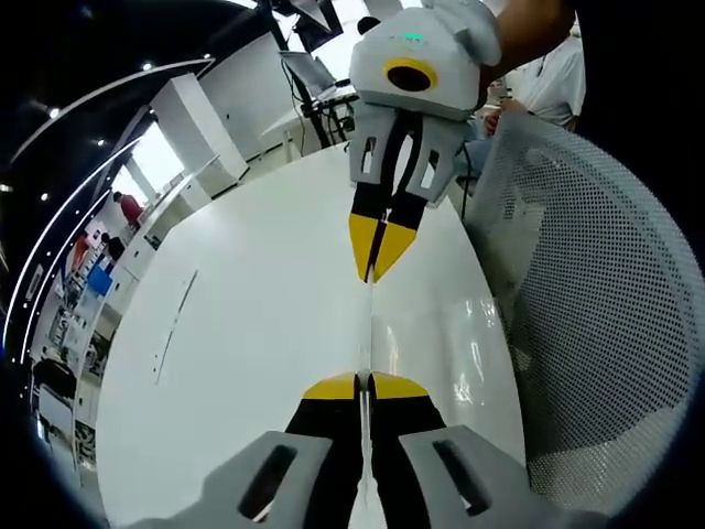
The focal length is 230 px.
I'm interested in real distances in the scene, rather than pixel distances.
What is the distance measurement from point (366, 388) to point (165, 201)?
11.059ft

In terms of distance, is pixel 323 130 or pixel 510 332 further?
pixel 323 130

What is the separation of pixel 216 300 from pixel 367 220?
0.362 metres

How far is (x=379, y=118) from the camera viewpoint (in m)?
0.134

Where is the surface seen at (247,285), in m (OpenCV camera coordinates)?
(-0.195, 0.036, 0.371)

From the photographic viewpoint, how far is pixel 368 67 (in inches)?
3.51

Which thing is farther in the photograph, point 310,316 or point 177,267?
point 177,267

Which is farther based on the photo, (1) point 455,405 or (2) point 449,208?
(2) point 449,208

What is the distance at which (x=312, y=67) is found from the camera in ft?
2.191

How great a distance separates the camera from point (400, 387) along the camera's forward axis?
0.301 ft

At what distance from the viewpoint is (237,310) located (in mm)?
340

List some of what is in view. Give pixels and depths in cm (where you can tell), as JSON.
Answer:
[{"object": "white table", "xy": [242, 331], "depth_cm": 30.6}, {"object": "clear plastic zip bag", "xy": [368, 331]}, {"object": "tabletop", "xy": [171, 336], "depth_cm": 36.1}]

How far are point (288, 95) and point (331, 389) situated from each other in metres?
4.622

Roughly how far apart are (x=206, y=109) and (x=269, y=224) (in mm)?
4183

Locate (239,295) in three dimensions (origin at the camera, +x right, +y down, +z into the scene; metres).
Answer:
(-0.205, 0.053, 0.361)

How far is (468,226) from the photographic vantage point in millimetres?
295

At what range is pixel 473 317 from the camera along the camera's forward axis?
0.214 meters

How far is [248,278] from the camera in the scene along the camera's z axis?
383mm
